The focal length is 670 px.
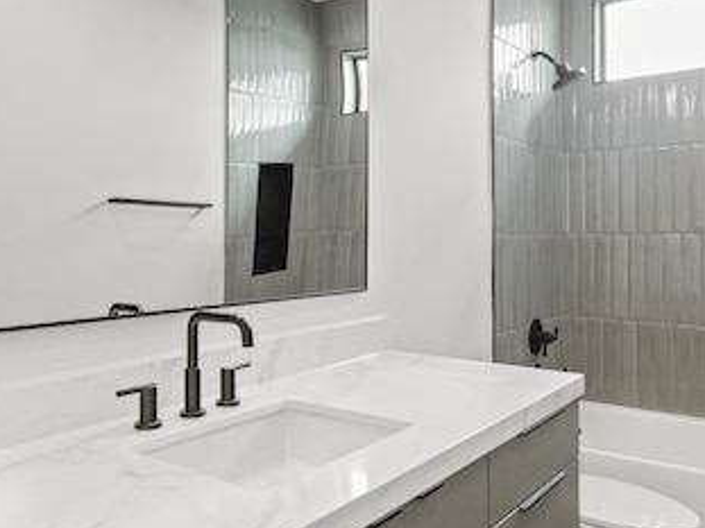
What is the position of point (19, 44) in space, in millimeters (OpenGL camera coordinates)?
(-568, 375, -1092)

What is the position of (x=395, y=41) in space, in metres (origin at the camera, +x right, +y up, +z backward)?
(0.13, 0.68, -2.02)

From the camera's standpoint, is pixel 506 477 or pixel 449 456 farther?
pixel 506 477

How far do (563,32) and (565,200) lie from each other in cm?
83

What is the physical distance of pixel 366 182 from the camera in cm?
191

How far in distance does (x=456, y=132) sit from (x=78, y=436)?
66.6 inches

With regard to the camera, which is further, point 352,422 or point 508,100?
point 508,100

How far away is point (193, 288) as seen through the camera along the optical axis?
1.42 m

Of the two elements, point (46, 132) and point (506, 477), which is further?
point (506, 477)

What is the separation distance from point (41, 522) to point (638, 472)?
2299 mm

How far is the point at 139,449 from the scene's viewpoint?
110cm

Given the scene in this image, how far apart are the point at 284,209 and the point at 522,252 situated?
61.6 inches

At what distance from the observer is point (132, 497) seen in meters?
0.88

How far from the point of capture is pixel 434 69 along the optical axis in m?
2.24

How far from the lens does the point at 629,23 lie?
3.22m

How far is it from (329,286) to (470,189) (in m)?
0.91

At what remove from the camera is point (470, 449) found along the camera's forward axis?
3.93 feet

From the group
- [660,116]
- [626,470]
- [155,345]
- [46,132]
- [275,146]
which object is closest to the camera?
[46,132]

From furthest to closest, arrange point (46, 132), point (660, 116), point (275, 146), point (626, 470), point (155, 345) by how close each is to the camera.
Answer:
1. point (660, 116)
2. point (626, 470)
3. point (275, 146)
4. point (155, 345)
5. point (46, 132)

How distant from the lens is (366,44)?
1.88 m

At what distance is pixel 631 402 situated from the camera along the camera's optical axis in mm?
3217

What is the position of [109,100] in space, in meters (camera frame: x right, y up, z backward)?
(-0.47, 0.31, -1.25)

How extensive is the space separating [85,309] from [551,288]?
8.26 ft
